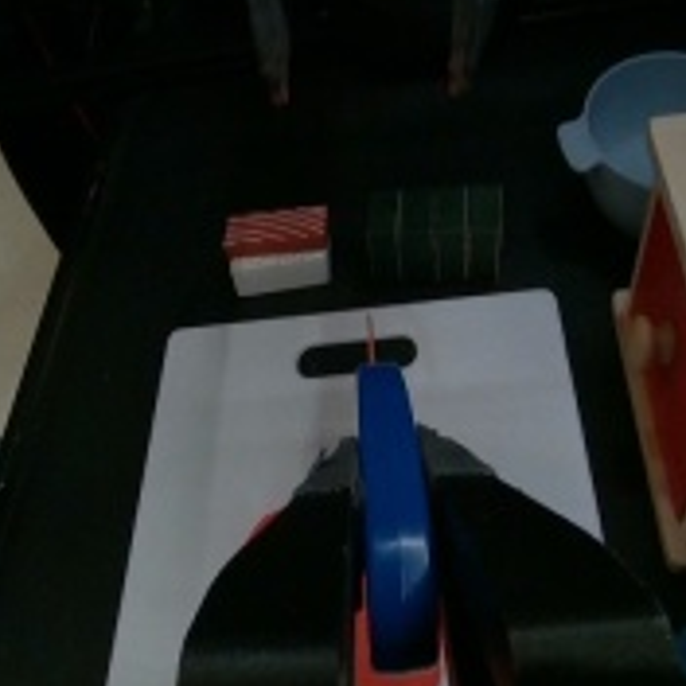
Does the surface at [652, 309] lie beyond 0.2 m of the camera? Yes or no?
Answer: yes
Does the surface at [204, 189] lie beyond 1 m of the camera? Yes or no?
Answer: no
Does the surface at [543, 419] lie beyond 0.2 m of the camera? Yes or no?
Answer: yes
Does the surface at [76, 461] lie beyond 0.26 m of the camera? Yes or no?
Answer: yes
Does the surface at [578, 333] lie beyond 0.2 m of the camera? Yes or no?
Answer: yes
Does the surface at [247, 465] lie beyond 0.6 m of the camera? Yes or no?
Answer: no
